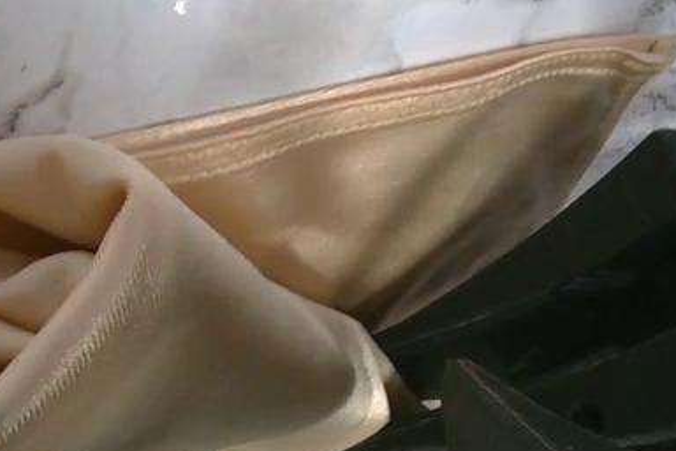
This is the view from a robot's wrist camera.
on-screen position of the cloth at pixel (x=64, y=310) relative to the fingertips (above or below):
Above.
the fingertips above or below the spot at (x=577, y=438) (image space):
Above.
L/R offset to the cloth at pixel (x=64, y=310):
0.019 m to the left.
